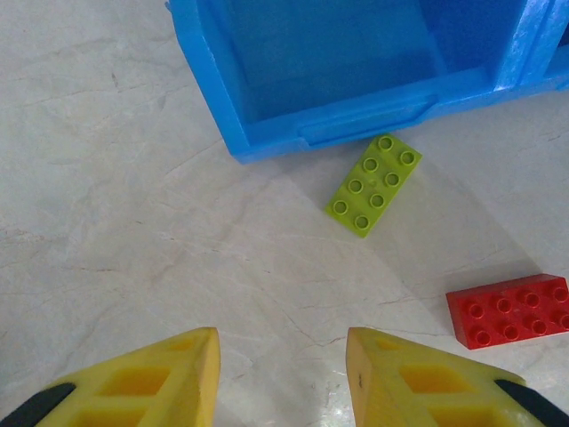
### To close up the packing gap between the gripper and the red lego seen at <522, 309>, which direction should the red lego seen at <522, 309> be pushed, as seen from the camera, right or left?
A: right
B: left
B

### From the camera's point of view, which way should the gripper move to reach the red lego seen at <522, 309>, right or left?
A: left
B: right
B

